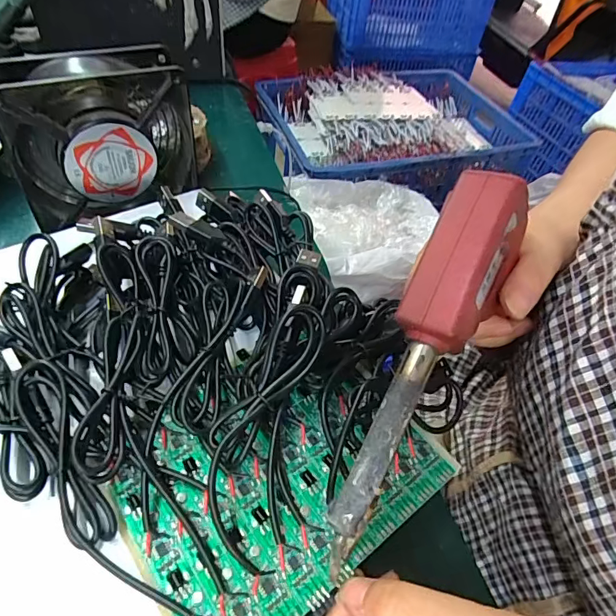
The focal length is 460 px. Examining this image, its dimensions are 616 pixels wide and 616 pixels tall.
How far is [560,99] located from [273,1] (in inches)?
37.48

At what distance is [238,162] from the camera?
0.446 m

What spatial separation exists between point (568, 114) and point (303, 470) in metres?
1.605

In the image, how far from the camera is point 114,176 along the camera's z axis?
1.070 ft

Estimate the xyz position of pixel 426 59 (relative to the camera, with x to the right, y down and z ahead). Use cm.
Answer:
(49.2, -103.2, 190.8)

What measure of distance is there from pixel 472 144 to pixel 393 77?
1.054 feet

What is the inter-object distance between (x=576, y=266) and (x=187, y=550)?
22.9cm

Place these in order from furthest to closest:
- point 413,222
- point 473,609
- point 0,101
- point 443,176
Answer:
point 443,176, point 413,222, point 0,101, point 473,609

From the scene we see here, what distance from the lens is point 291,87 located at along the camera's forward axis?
1333 millimetres

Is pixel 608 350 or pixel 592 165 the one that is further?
pixel 592 165

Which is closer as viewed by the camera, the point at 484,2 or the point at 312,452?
the point at 312,452

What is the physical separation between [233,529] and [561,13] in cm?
229.7

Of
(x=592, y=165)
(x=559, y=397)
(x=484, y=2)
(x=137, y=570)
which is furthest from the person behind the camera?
(x=484, y=2)

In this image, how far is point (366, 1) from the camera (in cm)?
182.6

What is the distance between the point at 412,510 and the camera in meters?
0.210

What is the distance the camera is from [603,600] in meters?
0.184

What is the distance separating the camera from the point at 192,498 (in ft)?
0.671

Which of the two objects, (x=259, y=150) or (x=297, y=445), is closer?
(x=297, y=445)

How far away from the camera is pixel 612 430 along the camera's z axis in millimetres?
186

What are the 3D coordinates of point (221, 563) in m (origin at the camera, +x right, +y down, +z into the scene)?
(-0.036, 0.105, 0.189)

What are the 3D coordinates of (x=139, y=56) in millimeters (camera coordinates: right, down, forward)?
(-115, -171, 313)

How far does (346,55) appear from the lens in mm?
1921

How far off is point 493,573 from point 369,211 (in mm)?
837
